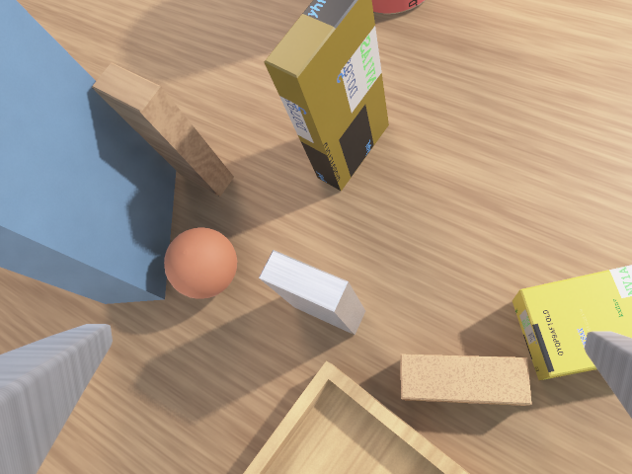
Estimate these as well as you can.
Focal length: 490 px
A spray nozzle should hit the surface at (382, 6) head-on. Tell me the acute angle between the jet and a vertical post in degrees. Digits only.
90
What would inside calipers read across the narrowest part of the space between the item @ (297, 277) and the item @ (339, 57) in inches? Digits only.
2.5
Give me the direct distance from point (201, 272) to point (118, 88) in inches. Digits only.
4.1
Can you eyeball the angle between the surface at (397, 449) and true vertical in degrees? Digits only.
90
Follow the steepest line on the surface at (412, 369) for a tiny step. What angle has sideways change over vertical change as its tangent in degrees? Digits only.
90
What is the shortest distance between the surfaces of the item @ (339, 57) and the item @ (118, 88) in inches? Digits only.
2.3
